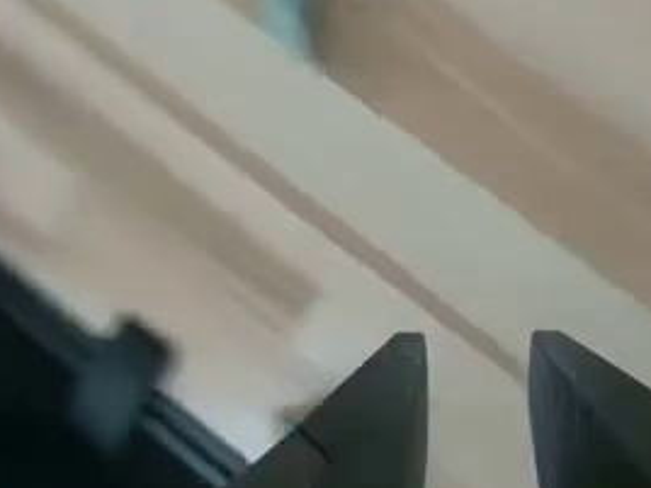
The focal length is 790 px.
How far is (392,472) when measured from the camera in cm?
6.7

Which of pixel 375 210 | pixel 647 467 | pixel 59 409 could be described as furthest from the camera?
pixel 59 409

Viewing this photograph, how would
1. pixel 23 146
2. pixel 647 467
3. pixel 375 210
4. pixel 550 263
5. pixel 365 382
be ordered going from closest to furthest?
pixel 647 467 < pixel 365 382 < pixel 550 263 < pixel 375 210 < pixel 23 146

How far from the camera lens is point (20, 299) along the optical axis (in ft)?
1.08

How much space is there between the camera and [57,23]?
27.7cm

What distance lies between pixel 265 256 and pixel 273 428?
0.216 feet

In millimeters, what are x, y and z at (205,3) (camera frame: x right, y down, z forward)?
(-37, -74, 247)

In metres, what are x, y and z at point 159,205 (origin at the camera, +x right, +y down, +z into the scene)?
(-0.057, -0.014, 0.280)

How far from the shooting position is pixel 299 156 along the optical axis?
248 mm

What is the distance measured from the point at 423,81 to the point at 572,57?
0.04m

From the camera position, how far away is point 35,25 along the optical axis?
281 mm

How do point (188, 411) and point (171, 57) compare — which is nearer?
point (171, 57)

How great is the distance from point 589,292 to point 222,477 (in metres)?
0.16

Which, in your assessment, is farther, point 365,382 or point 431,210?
point 431,210

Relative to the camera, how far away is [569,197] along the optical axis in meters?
0.21

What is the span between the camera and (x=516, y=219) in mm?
221

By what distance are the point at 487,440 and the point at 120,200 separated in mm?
151

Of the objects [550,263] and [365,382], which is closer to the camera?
[365,382]

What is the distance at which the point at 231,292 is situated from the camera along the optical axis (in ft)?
0.91

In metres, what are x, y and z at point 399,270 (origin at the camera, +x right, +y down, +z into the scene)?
(0.023, 0.008, 0.244)

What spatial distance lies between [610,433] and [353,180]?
0.17 m

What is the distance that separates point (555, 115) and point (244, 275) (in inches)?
4.69

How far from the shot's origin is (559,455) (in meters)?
0.09
